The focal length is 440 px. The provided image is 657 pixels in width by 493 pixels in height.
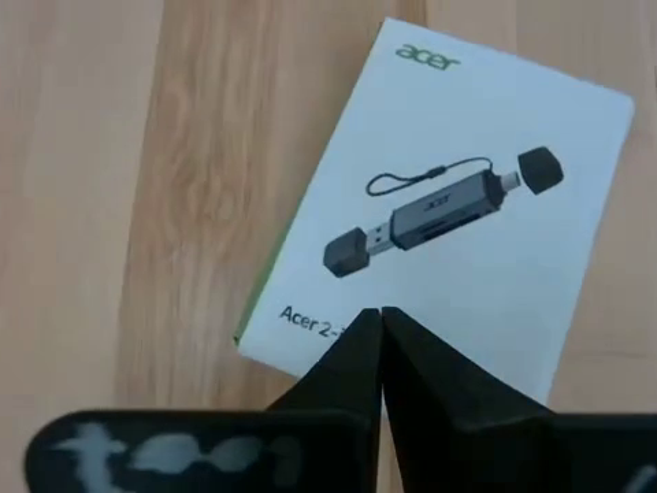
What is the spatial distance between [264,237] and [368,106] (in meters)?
0.055

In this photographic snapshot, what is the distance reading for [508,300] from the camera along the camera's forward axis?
0.411 ft

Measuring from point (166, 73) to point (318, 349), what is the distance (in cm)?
11.7

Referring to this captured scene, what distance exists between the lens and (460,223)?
0.430 ft

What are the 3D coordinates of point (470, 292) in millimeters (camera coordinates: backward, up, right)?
(-126, -13, 41)

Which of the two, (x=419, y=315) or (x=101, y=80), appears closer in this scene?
(x=419, y=315)

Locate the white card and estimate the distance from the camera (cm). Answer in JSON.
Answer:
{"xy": [452, 234], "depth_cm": 13.1}

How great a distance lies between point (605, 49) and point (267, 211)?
13.4cm

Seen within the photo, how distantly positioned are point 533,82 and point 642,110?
4.5 centimetres

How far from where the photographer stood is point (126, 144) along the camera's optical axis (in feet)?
0.531

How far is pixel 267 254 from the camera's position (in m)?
0.149

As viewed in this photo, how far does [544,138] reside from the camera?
0.445ft

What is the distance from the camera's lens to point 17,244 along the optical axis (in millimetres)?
157

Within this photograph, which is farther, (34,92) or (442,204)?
(34,92)

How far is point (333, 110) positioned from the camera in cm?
15.9

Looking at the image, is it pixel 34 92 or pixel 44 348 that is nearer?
pixel 44 348

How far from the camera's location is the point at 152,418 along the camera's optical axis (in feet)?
0.116

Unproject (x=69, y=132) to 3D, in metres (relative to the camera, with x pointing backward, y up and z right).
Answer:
(-0.165, 0.042, -0.095)
